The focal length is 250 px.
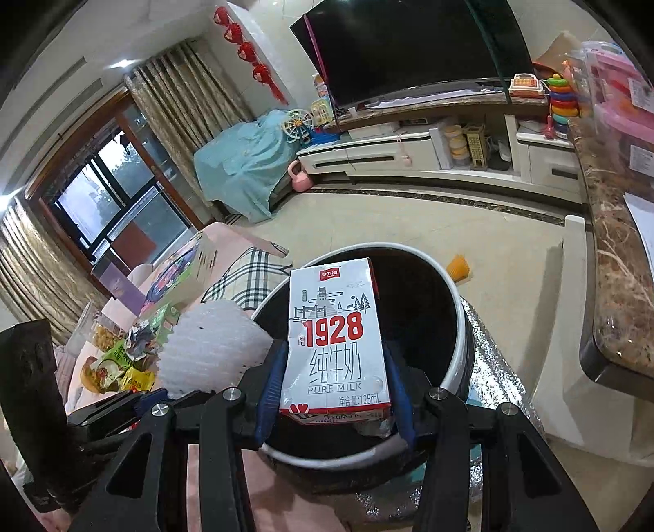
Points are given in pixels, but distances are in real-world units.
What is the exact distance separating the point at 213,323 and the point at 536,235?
3.286 ft

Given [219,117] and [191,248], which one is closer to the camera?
[191,248]

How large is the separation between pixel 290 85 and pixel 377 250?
2049 mm

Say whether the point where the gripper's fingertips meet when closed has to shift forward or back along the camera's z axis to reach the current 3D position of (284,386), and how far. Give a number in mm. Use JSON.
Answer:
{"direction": "back", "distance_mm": 30}

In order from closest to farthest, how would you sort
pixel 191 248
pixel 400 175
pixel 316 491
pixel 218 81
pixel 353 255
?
pixel 316 491, pixel 353 255, pixel 191 248, pixel 400 175, pixel 218 81

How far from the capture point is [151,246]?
3.185 meters

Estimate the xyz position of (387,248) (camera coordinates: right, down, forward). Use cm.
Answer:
(5.0, -2.9, 22.3)

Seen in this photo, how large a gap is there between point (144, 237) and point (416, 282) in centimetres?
420.1

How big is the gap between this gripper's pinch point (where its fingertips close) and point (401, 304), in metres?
0.141

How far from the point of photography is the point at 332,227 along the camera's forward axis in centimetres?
136.4

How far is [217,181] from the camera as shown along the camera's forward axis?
1.947 meters

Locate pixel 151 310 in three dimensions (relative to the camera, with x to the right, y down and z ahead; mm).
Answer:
(-361, 59, 405)

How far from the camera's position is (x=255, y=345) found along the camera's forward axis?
0.469ft

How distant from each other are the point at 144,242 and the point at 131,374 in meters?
3.916

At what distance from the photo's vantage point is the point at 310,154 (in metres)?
1.642

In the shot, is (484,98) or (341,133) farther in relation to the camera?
(341,133)

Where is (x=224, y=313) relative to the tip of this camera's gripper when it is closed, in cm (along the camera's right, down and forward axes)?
(-7.3, -1.5, 2.7)

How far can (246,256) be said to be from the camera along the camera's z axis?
0.433m

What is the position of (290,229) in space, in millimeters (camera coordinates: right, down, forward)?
(-277, -335, 1604)

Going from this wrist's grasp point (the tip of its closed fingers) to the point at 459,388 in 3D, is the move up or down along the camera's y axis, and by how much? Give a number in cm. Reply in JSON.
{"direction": "down", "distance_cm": 3.0}

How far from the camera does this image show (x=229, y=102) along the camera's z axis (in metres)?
2.090

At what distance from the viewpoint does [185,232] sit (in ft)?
11.347

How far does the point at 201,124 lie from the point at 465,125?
8.082 ft

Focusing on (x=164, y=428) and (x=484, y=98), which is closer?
(x=164, y=428)

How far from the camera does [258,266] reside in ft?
1.297

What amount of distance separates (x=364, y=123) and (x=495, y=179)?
29.13 inches

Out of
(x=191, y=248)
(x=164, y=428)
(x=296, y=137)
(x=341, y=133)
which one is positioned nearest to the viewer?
(x=164, y=428)
